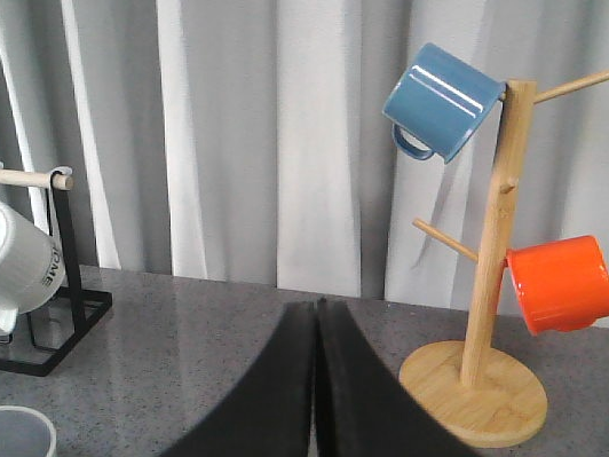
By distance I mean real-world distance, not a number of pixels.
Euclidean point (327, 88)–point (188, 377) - 31.8 centimetres.
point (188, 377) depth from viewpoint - 54.9 centimetres.
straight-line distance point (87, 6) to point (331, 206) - 33.8 centimetres.
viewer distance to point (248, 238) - 71.3 centimetres.
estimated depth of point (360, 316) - 64.5 centimetres.
